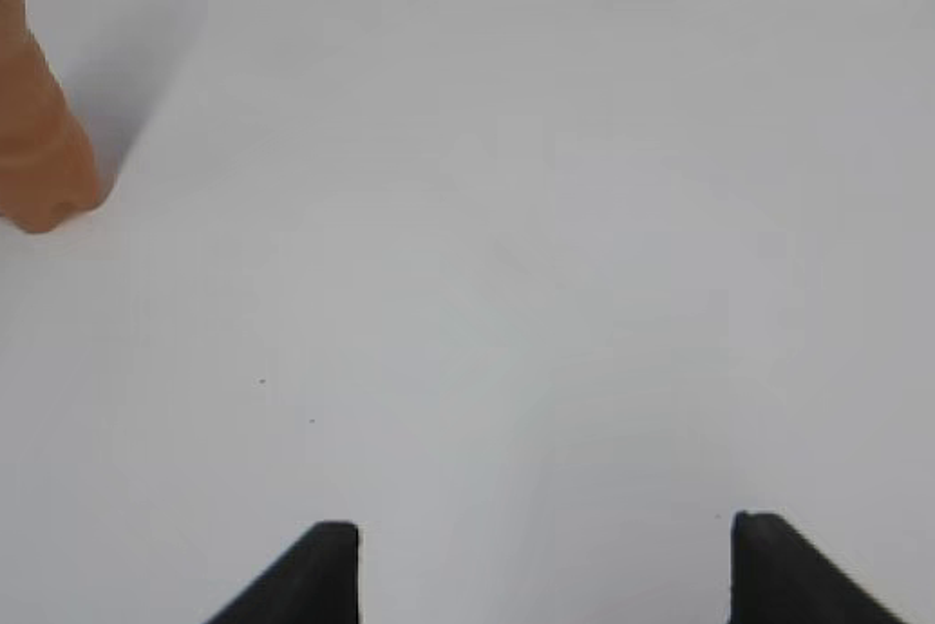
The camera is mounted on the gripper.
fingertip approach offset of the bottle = 34.0 centimetres
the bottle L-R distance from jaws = left 23.8 centimetres
